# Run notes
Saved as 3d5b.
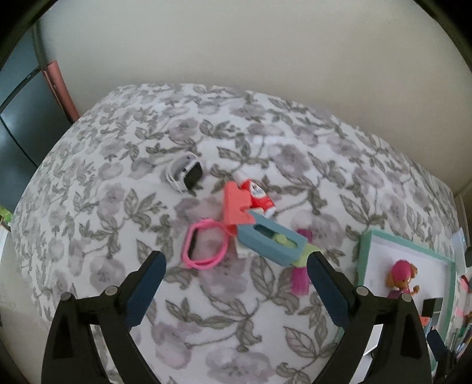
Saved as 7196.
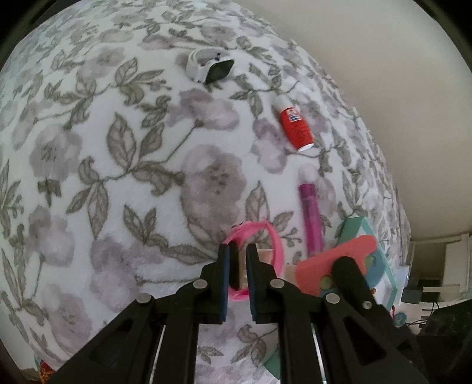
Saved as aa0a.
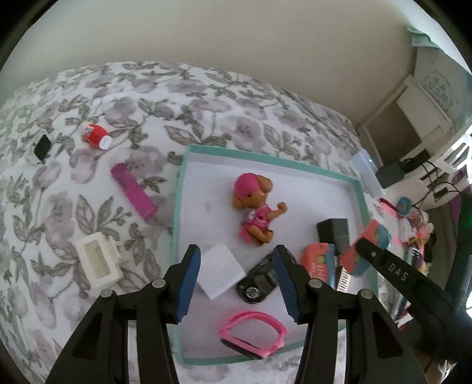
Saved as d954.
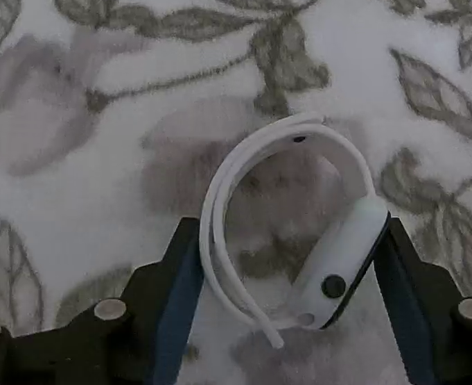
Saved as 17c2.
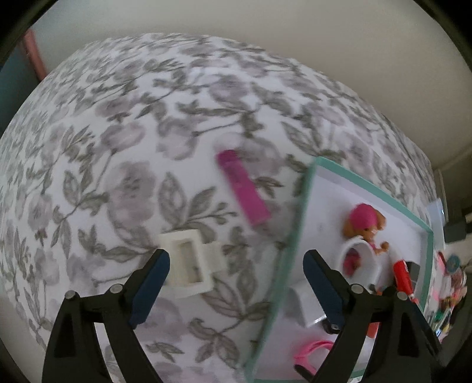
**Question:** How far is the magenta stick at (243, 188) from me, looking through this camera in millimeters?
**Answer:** 171 millimetres.

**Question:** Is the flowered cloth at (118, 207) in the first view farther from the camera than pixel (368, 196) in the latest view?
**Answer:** Yes.

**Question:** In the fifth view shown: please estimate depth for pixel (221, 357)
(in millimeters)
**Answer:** 126 millimetres.

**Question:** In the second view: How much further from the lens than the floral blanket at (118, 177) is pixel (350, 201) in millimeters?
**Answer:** 113 millimetres.

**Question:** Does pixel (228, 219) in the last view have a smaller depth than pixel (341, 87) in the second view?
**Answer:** Yes.

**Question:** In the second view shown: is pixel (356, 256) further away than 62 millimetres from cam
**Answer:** Yes.

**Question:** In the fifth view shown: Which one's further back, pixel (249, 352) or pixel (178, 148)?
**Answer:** Pixel (178, 148).

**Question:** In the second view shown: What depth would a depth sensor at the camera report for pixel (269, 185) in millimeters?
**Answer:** 181 millimetres.

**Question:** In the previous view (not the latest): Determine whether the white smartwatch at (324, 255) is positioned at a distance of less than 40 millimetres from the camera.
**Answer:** No.

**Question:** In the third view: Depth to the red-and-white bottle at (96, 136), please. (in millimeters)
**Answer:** 178 millimetres.

